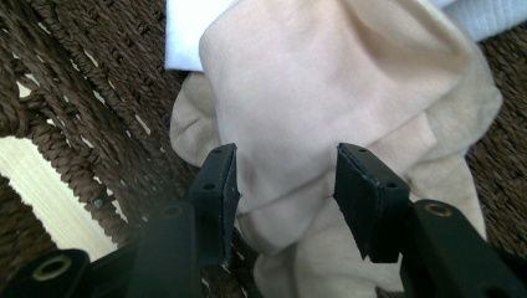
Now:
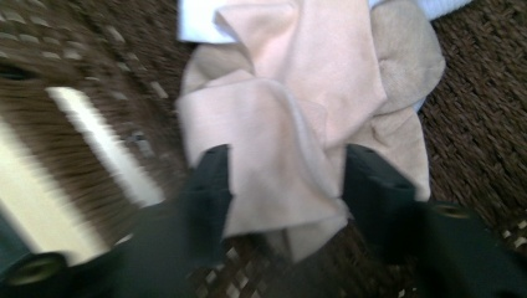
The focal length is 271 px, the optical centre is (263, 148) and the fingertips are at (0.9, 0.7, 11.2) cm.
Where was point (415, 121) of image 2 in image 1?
[464, 170]
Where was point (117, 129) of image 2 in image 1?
[79, 189]
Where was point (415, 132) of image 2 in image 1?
[465, 185]
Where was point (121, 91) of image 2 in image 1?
[86, 136]
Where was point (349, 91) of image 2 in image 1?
[388, 135]
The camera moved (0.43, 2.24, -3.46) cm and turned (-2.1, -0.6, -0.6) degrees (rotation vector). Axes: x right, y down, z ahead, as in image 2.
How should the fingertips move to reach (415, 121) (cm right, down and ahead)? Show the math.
Match in image 1: (464, 170)
Lens distortion: small
With the camera's turn undone = (464, 170) rotated by (2.1, 0.6, 0.6) degrees = (468, 162)
Parallax in x = 468 - 415 = 53 px
Pixels from centre = 468 - 263 = 205 px
Depth = (focal length * move right - pixels from centre * move ahead) / parallax = (271 * 0.43 - 205 * (-3.46)) / 53 = (116.53 - (-709.3)) / 53 = 825.83 / 53 = 15.6 cm
Right of the camera: about 8.9 cm
Down from the camera: about -1.6 cm
From the fingertips = (right, down, depth) - fingertips = (8.9, -1.6, 15.6) - (0.9, 0.7, 11.2) = (8.0, -2.3, 4.4) cm
Between the fingers? no
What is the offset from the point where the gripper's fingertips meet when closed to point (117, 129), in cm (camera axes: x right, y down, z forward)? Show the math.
Match in image 1: (79, 189)
Lens distortion: small
With the camera's turn undone = (79, 189) rotated by (2.1, 0.6, 0.6) degrees = (84, 177)
Parallax in y = 177 - 129 = 48 px
Pixels from centre = 177 - 148 = 29 px
Depth = (focal length * move down - pixels from centre * move ahead) / parallax = (271 * 2.24 - 29 * (-3.46)) / 48 = (607.04 - (-100.34)) / 48 = 707.38 / 48 = 14.7 cm
Right of the camera = (x - centre x) * depth / focal length = (117 - 263) * 14.7 / 271 = -7.9 cm
Down from the camera = (y - centre y) * depth / focal length = (129 - 148) * 14.7 / 271 = -1.0 cm
From the fingertips = (right, down, depth) - fingertips = (-7.9, -1.0, 14.7) - (0.9, 0.7, 11.2) = (-8.8, -1.7, 3.5) cm
Between the fingers? no
